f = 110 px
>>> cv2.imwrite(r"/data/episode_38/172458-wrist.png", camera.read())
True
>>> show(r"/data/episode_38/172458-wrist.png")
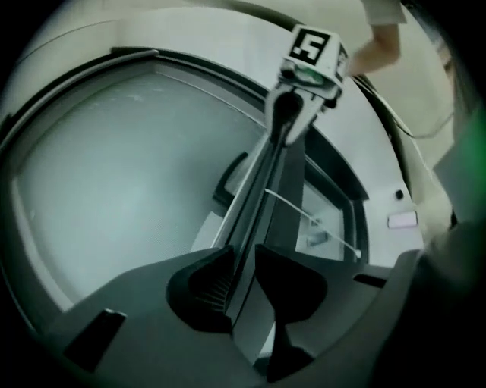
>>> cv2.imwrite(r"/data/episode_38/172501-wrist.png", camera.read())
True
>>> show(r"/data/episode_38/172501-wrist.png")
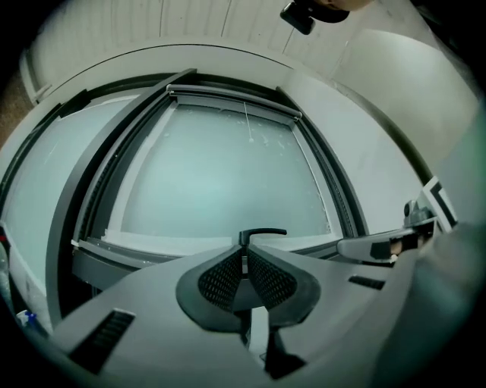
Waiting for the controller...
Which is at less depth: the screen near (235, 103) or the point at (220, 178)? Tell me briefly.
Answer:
Closer: the point at (220, 178)
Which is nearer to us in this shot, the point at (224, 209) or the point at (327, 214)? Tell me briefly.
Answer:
The point at (224, 209), by the look of it.
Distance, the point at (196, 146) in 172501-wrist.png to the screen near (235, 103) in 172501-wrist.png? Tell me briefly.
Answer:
It comes to 0.375 m.
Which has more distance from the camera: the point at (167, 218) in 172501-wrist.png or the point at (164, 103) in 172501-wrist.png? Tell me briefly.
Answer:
The farther one is the point at (164, 103) in 172501-wrist.png.
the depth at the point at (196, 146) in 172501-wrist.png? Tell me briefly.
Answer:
I'd say 0.395 m.
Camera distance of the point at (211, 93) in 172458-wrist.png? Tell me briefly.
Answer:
It's roughly 0.368 m from the lens.
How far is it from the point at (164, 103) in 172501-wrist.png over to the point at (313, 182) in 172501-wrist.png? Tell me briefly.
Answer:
That's roughly 0.806 m.
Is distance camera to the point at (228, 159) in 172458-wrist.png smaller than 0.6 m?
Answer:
yes
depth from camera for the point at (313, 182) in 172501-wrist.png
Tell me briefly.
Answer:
I'd say 0.477 m.
